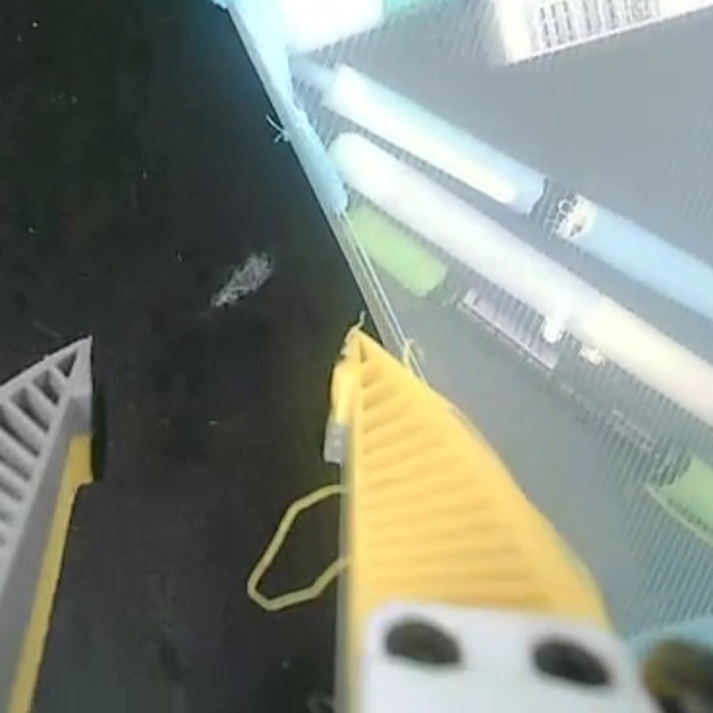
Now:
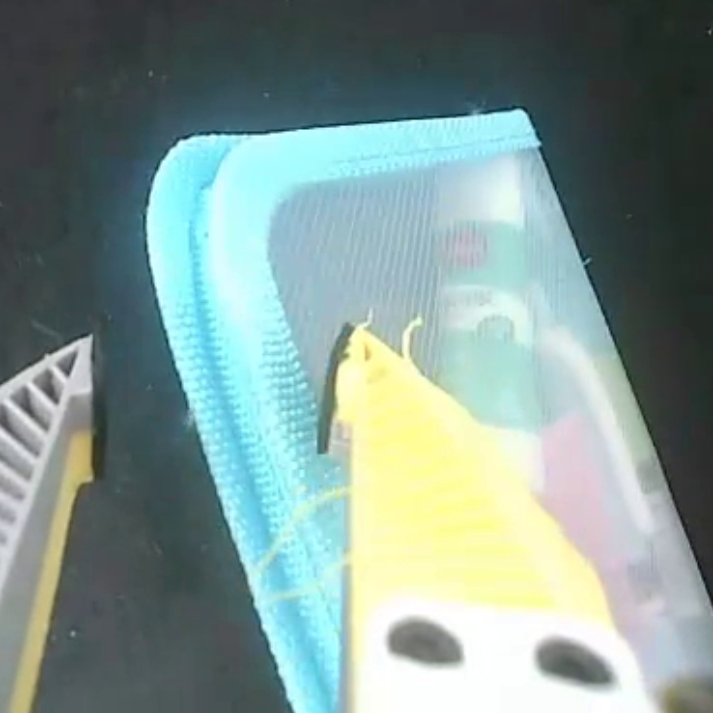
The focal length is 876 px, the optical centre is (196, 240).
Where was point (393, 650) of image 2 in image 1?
on the gripper
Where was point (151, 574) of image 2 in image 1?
[161, 431]
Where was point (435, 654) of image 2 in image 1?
on the gripper
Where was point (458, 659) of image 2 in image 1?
on the gripper
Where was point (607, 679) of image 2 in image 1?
on the gripper
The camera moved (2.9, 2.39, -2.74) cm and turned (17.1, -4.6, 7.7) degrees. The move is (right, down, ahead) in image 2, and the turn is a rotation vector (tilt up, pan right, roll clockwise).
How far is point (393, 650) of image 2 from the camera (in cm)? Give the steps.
Match in image 1: it moves with the camera, so can't triangulate
Depth ~ 7.9 cm
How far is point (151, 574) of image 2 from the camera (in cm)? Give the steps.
Match in image 1: (161, 431)
Lens distortion: small
Corrected for the turn = (161, 431) rotated by (-17.1, 4.6, -7.7) degrees = (280, 732)
Shift in y = 732 - 574 = 158 px
Pixels from centre = 732 - 240 = 492 px
Depth = (focal length * move down - pixels from centre * move ahead) / shift = (876 * 2.39 - 492 * (-2.74)) / 158 = (2093.64 - (-1348.08)) / 158 = 3441.72 / 158 = 21.8 cm
